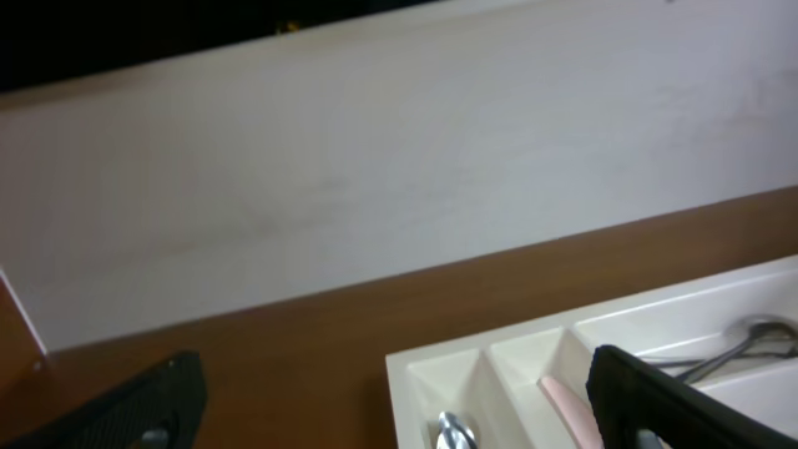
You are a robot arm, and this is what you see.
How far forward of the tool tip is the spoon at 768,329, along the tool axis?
That'd be 221 mm.
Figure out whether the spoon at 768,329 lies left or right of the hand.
Right, that's it.
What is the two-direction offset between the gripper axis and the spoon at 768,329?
It's 341 mm to the right and 178 mm down.
